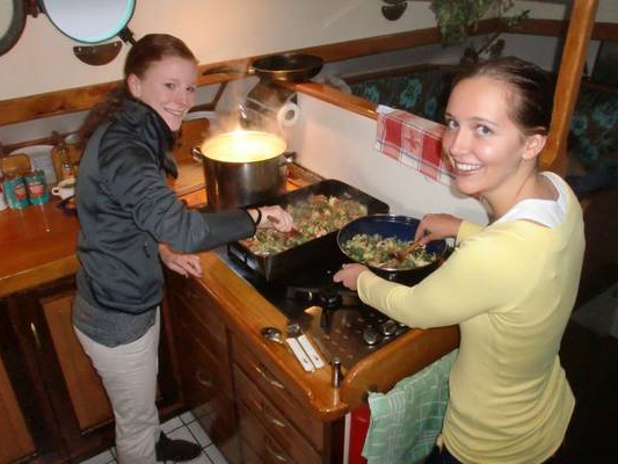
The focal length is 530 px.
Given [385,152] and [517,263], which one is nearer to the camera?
[517,263]

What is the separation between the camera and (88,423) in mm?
2299

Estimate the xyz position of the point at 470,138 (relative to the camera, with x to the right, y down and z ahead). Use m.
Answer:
(0.33, -0.19, 1.06)

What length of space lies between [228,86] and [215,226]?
141 cm

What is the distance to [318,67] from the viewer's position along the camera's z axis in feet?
7.86

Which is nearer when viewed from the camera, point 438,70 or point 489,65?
point 489,65

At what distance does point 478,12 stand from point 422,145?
58.7 inches

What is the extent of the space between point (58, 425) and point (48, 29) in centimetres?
159

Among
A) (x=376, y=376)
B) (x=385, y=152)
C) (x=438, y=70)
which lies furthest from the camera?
(x=438, y=70)

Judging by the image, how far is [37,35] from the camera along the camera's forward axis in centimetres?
204

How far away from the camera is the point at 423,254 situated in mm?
1692

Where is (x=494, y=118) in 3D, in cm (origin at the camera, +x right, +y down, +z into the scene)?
(36, -22, 102)

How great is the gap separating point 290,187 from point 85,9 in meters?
1.07

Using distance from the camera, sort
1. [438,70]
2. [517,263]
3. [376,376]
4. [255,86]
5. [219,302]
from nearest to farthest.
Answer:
[517,263] < [376,376] < [219,302] < [255,86] < [438,70]

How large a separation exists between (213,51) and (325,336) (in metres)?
1.56

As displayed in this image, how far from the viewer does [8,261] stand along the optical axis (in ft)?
6.20

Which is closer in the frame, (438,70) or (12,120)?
(12,120)

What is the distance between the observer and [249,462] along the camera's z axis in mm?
2031

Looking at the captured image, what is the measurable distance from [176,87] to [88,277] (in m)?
0.69

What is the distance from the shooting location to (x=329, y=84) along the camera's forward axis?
2801 millimetres

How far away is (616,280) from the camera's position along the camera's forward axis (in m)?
2.91

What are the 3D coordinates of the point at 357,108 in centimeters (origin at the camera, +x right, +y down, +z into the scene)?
(19, -49, 209)

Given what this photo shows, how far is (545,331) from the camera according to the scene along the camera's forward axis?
3.76 feet
